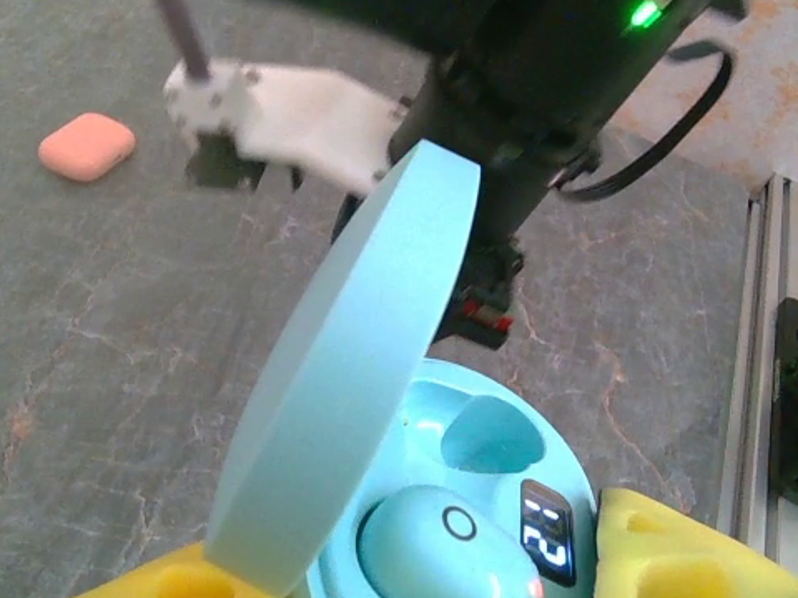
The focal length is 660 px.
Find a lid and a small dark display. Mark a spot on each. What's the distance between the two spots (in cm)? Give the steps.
Lid: at (361, 331), depth: about 6.5 cm
Small dark display: at (546, 510), depth: about 9.1 cm
Difference across the image: about 3.5 cm
Depth difference = 9.1 - 6.5 = 2.6 cm
Distance = sqrt(difference across the image^2 + depth difference^2) = sqrt(3.5^2 + 2.6^2) = 4.4 cm
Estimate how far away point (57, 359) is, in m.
0.358
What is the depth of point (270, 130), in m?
0.213
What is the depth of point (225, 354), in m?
0.386
